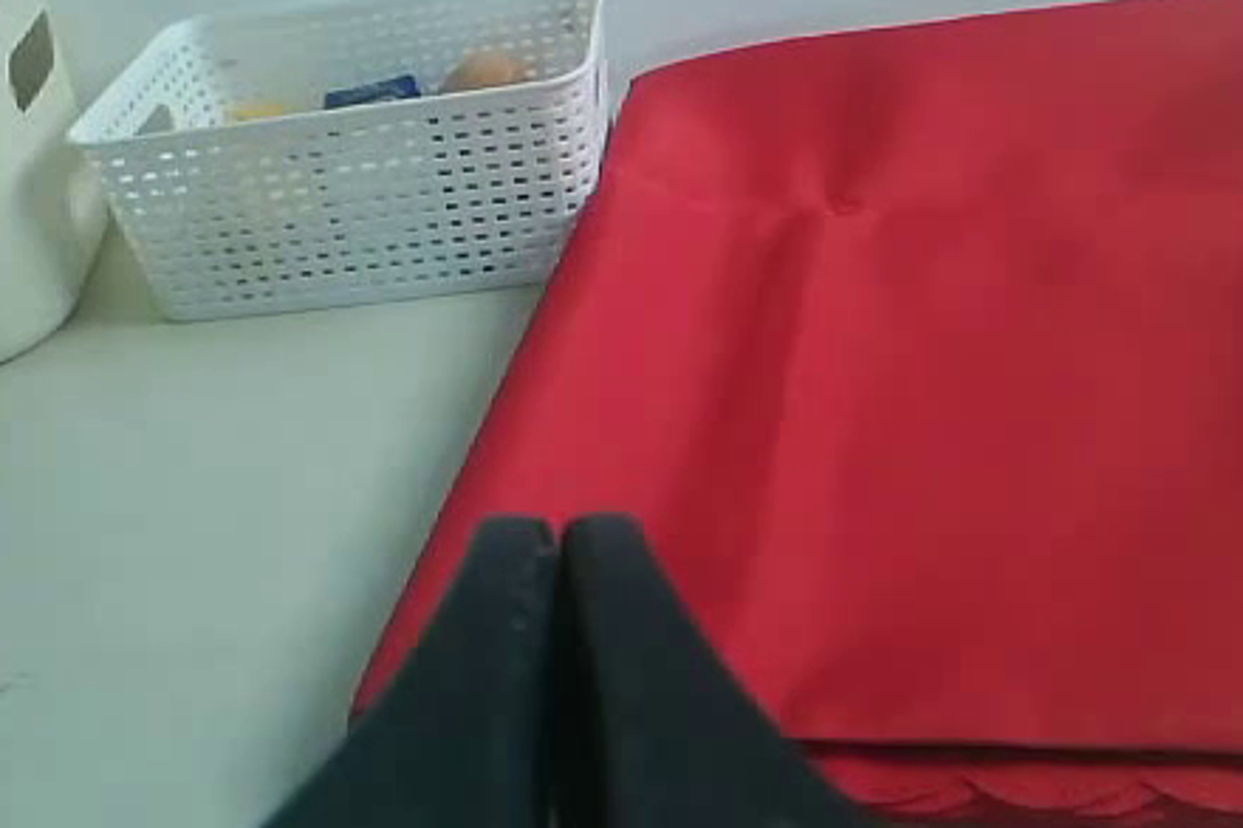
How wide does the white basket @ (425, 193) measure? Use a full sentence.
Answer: The span of the white basket @ (425, 193) from edge to edge is 0.202 metres.
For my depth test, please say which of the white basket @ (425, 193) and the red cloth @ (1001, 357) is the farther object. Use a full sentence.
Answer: Of the white basket @ (425, 193) and the red cloth @ (1001, 357), the more remote from the camera is the white basket.
